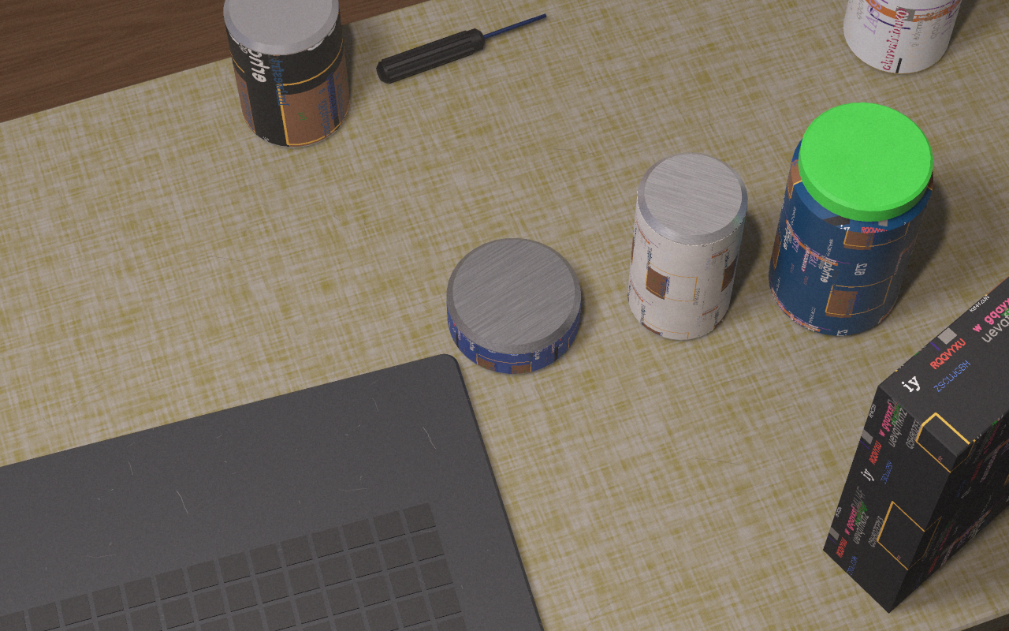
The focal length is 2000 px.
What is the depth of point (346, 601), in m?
1.176
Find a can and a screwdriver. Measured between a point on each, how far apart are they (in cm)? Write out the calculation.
Can: at (513, 305), depth ~ 125.2 cm
Screwdriver: at (437, 53), depth ~ 137.7 cm
Offset in the image plane ~ 18.2 cm
Depth offset = 137.7 - 125.2 = 12.5 cm
Straight-line distance = sqrt(offset in the image plane**2 + depth offset**2) = sqrt(18.2**2 + 12.5**2) = 22.1 cm
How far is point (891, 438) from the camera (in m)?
1.048
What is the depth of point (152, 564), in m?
1.189
